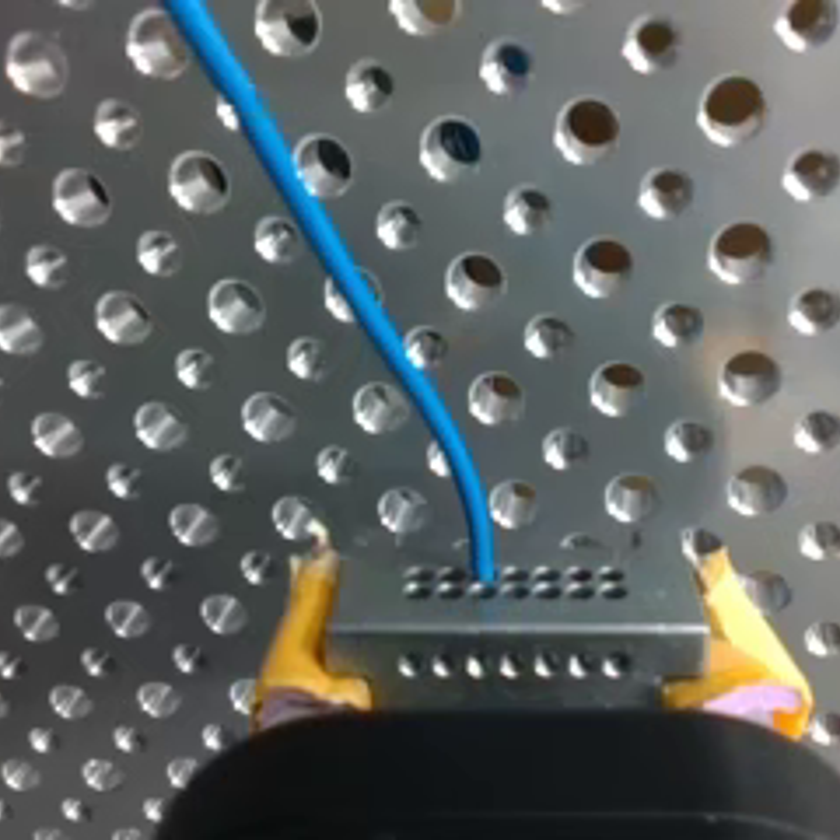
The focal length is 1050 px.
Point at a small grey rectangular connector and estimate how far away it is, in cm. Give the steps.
Location: (568, 638)
Opposite edges: (330, 628), (705, 628)
Span in pixels = 705 - 330 = 375 px
Actual span ≈ 4.0 cm
Depth = focal length · actual span / span in pixels = 1050 · 4.0 / 375 = 11.2 cm
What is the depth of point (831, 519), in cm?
17.2
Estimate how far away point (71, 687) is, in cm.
21.9
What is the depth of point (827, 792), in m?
0.080
